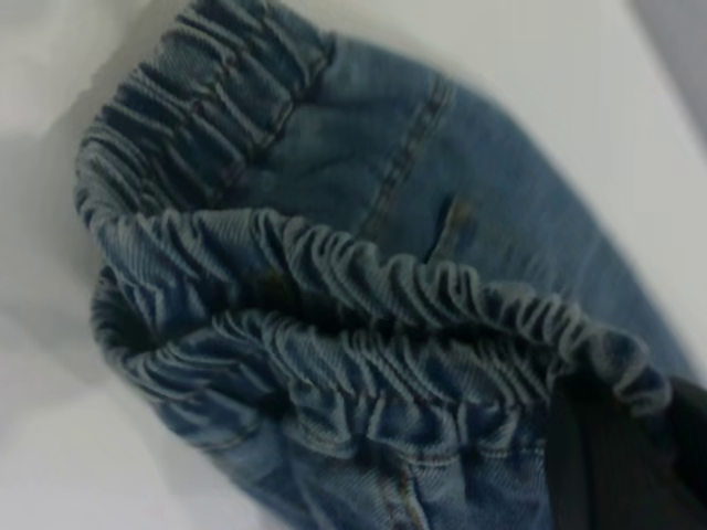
[request] Guess how far the spot at pixel (x=591, y=481) is from the lens.
A) 6.0 inches
B) 9.8 inches
C) 3.7 inches
[reply] C
[request] Find the depth of the spot at pixel (x=603, y=498).
A) 3.5 inches
B) 0.4 inches
C) 0.8 inches
D) 1.6 inches
[reply] A
[request] camera to the spot at pixel (x=664, y=485) distance pls
A) 3.6 inches
B) 7.3 inches
[reply] A
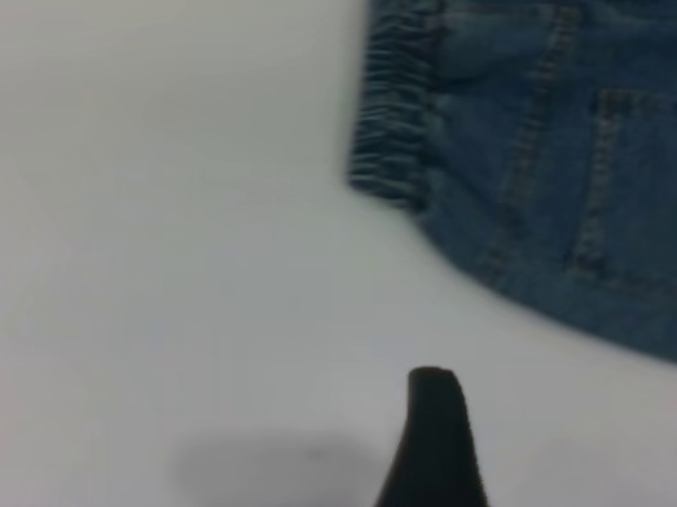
[request] Guess how far the spot at pixel (x=0, y=151) is from the lens.
A) 15.9 inches
B) 32.9 inches
[reply] A
[request] Find the depth of the spot at pixel (x=20, y=23).
A) 23.6 inches
B) 16.5 inches
[reply] B
[request] camera to the spot at pixel (x=581, y=349) distance pls
A) 9.5 inches
B) 16.7 inches
C) 51.5 inches
D) 29.3 inches
[reply] B
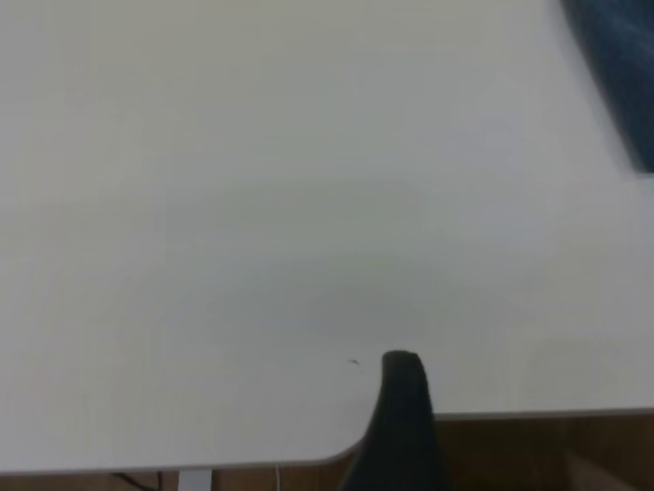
[request] Guess how far the spot at pixel (x=369, y=476) is from the lens.
A) 4.7 inches
B) 2.3 inches
C) 3.3 inches
D) 1.6 inches
[reply] C
[request] Find the depth of the spot at pixel (x=373, y=463).
A) 3.4 inches
B) 2.2 inches
C) 1.4 inches
[reply] A
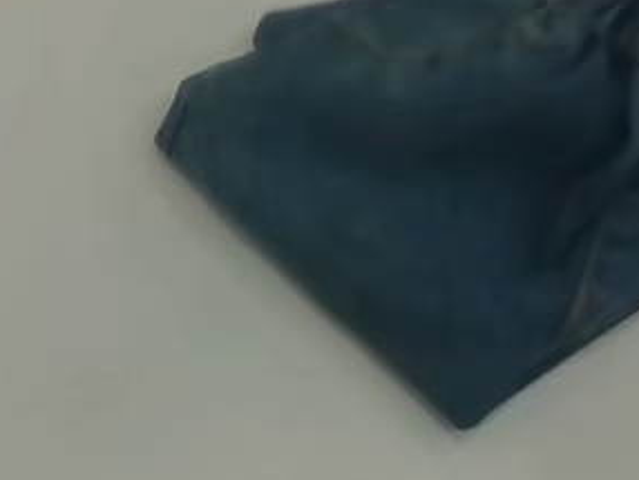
[request] Guess how far the pants seen at (x=508, y=175) is from the lens.
A) 25.0 inches
B) 77.2 inches
C) 43.9 inches
D) 135.8 inches
[reply] A
[request] Find the depth of the spot at pixel (x=423, y=240).
A) 16.8 inches
B) 24.4 inches
C) 35.5 inches
D) 51.5 inches
[reply] B
